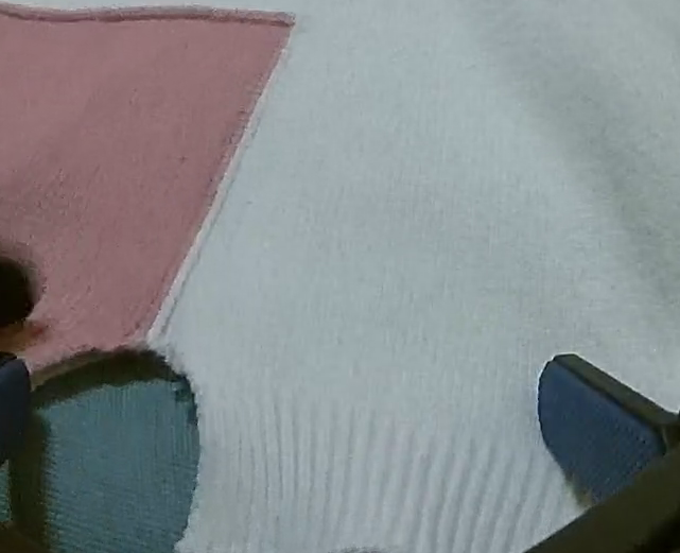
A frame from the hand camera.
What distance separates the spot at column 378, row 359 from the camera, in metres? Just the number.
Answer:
0.163
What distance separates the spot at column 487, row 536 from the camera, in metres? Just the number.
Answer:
0.137
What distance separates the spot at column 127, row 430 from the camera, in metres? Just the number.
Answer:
0.158
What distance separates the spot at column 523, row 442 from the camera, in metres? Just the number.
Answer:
0.150
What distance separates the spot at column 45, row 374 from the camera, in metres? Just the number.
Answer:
0.163
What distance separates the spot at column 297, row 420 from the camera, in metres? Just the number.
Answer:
0.154
